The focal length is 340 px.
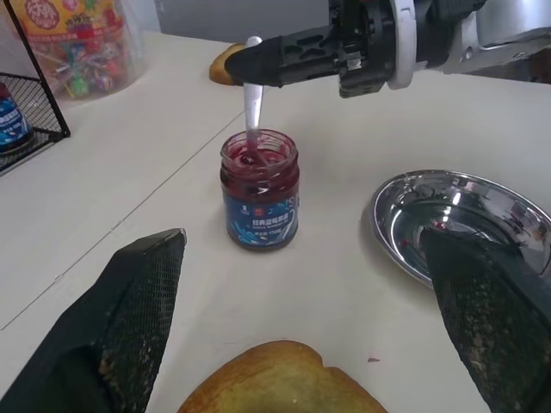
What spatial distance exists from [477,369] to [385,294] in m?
0.17

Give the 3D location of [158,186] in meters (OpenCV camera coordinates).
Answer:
(-0.113, -0.023, 0.333)

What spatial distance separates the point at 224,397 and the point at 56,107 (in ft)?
1.25

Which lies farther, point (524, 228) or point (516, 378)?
point (524, 228)

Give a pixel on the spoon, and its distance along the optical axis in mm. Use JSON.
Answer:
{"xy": [251, 102], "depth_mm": 228}

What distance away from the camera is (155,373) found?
76mm

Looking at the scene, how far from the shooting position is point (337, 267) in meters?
0.26

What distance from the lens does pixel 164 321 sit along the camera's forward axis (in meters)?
0.08

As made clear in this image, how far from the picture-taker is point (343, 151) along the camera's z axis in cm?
37.6

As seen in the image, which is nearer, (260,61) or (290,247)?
(260,61)

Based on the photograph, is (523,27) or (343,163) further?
(343,163)

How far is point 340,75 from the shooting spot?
0.691 feet

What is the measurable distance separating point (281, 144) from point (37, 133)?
0.33 meters

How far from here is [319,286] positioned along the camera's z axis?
0.806ft

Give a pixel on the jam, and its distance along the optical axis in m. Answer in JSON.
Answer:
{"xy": [256, 158], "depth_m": 0.242}

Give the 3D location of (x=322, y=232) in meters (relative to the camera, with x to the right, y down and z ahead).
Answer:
(0.039, 0.019, 0.285)

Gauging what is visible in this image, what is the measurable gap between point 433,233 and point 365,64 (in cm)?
14.2

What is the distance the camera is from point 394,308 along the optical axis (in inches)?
9.07

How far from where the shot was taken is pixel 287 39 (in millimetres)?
203
